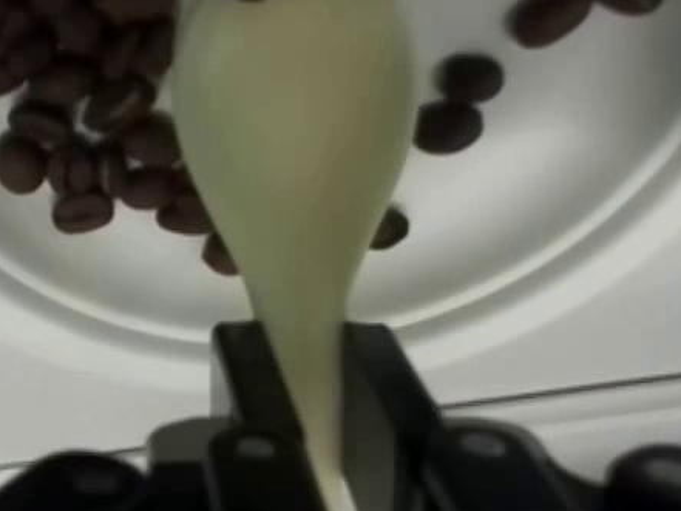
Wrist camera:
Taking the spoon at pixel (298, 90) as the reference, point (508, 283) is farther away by 51 mm.
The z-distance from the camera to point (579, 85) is 191 mm.
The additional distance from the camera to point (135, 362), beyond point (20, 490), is 105 mm.
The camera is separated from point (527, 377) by 238 mm.
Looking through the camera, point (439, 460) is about 130 mm away.
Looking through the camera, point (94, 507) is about 112 mm away.
